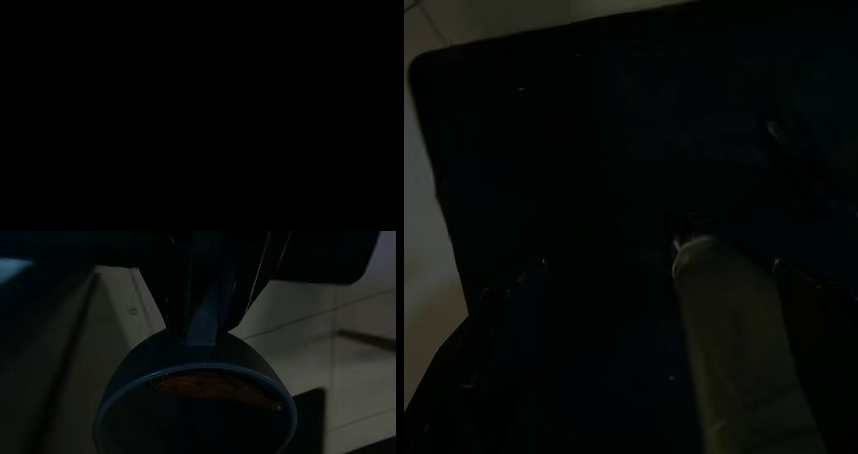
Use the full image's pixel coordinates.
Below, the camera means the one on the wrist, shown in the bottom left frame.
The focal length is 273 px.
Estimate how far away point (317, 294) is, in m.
0.83
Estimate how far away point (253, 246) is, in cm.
6.1
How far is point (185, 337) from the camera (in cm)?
9.1
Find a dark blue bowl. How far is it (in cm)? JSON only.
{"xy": [194, 415], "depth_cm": 16.8}
